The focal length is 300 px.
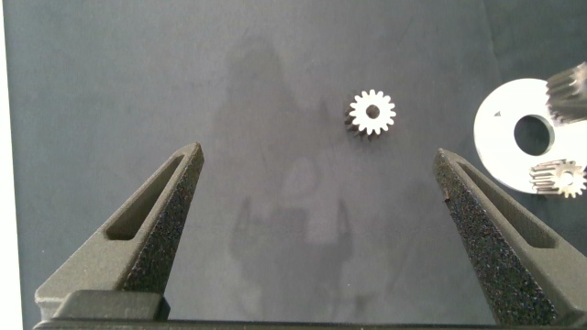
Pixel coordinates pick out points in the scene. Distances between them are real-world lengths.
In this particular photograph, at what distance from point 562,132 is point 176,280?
0.480 metres

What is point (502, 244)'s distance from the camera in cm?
8.3

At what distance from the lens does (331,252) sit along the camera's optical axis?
0.334 meters

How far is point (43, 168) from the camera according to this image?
0.331 m

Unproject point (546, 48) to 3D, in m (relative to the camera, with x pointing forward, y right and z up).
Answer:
(0.372, 0.319, 0.147)

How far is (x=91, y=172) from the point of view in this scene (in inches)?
13.10

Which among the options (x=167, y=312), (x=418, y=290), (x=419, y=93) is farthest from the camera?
(x=419, y=93)

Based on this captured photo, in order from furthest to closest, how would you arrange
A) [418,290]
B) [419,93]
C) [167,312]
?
[419,93] → [418,290] → [167,312]

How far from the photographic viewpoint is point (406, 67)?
1.186 feet

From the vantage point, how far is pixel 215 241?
0.331m

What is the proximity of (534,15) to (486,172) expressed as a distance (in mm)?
217

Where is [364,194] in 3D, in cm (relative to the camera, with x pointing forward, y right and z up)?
(34.3, 8.2, -3.5)

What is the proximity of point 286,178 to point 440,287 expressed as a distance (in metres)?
0.214

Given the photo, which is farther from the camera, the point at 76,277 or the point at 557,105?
the point at 557,105

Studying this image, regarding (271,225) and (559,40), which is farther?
(559,40)

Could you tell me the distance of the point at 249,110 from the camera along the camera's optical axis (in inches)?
13.71

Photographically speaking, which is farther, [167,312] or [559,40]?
[559,40]

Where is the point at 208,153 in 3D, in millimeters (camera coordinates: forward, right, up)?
(341, -97, 13)

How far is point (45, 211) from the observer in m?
0.326

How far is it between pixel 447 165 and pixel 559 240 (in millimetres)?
43

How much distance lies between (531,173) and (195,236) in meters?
0.391

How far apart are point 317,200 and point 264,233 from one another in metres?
0.071

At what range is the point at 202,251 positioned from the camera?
12.98 inches
